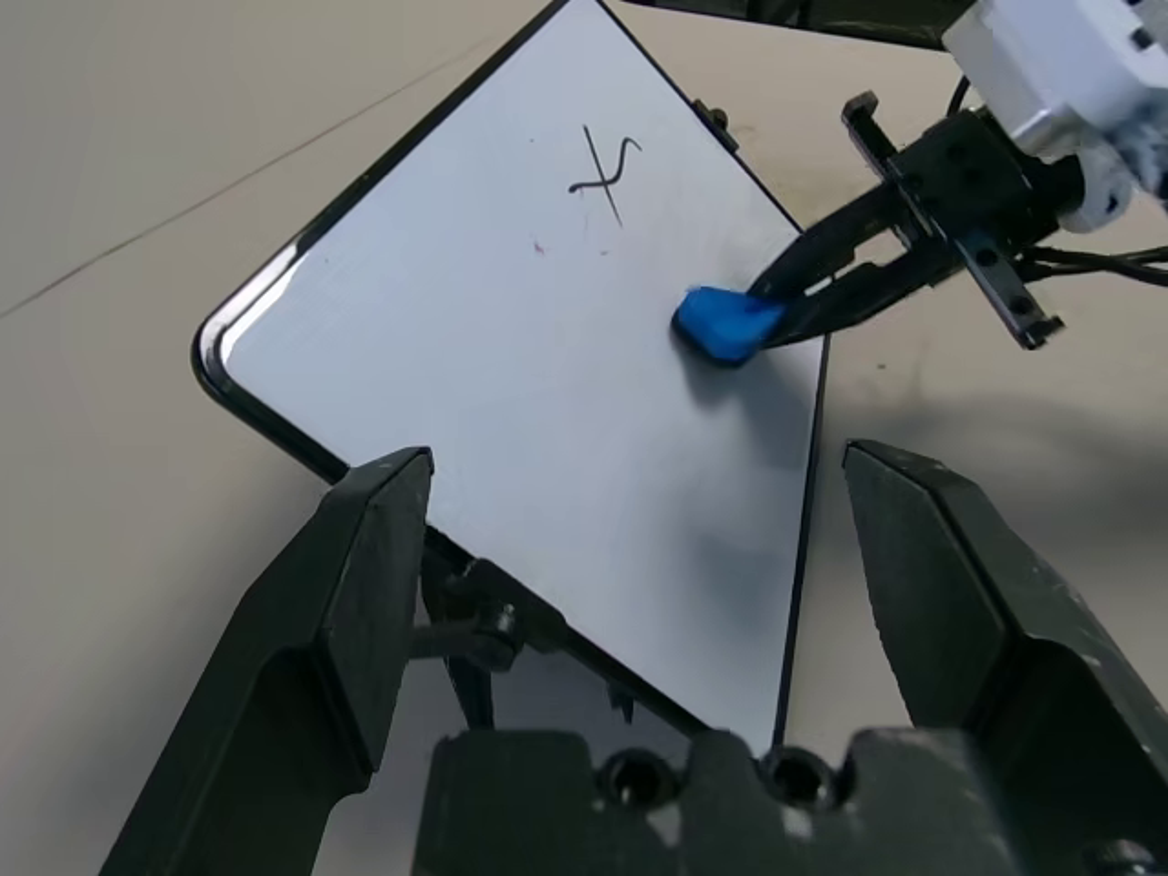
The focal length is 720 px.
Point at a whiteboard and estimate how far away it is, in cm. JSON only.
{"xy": [480, 314], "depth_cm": 21.0}
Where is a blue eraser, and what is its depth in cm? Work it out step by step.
Location: (727, 323)
Edge pixels: (676, 314), (765, 337)
Size in pixels = √((765 − 676)² + (337 − 314)²) = 92 px
True size ≈ 3.5 cm
Distance from the camera = focal length × true size ÷ size in pixels = 720 × 3.5 ÷ 92 = 27.4 cm
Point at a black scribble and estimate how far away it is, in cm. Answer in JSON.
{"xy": [606, 183], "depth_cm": 28.0}
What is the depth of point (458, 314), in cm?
20.4
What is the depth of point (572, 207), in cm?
25.9
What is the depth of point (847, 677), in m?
0.240
